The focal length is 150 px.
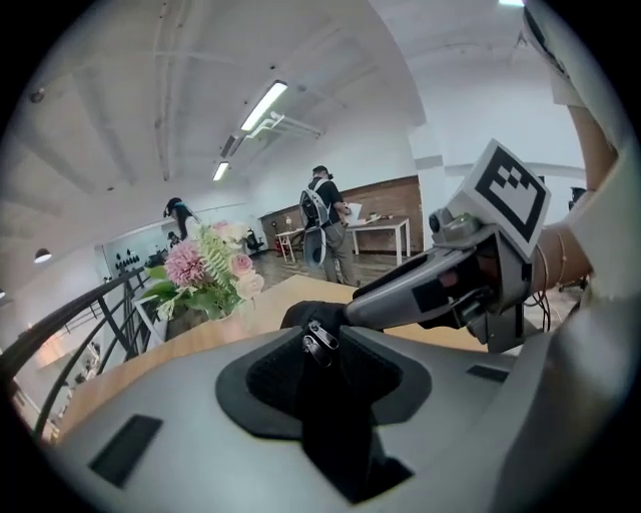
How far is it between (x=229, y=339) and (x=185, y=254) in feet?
0.703

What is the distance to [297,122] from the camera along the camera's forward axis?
2.174 meters

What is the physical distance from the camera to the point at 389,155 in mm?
2176

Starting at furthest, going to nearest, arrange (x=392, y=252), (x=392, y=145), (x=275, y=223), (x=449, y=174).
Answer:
(x=275, y=223) > (x=392, y=252) > (x=392, y=145) > (x=449, y=174)

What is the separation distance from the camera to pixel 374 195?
2644 millimetres

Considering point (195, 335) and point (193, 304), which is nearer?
point (193, 304)

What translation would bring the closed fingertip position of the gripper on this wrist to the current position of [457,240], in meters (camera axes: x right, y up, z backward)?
(0.101, 0.064, 0.014)

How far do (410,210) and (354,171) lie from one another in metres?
1.283

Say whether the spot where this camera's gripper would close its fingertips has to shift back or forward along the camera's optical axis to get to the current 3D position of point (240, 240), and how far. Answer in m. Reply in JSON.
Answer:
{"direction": "forward", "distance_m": 0.119}

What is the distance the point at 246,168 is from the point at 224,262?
18.800 ft

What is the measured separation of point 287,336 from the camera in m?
0.085

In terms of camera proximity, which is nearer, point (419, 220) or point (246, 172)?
point (419, 220)

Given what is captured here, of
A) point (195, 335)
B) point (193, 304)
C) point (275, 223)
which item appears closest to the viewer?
point (193, 304)

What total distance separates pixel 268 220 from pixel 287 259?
1670 mm

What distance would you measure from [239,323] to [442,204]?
95.98 inches

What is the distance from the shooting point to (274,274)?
326.7 centimetres

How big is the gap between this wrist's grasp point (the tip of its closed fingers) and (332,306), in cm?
3.9

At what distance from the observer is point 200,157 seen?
10.169 ft

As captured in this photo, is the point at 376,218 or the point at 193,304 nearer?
the point at 193,304

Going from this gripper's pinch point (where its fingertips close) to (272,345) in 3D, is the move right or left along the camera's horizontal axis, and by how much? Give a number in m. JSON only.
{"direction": "left", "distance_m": 0.033}

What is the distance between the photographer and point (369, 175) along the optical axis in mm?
2539

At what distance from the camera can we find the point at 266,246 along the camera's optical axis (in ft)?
17.940

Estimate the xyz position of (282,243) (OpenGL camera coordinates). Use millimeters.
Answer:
(-1077, 300, -4206)

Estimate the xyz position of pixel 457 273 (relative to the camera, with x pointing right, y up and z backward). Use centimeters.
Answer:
(8.9, -1.2, -7.9)

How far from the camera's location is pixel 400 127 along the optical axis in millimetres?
1863

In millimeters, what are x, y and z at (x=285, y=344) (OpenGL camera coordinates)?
(-20, -50, -76)

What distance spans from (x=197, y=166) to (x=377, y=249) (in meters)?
5.512
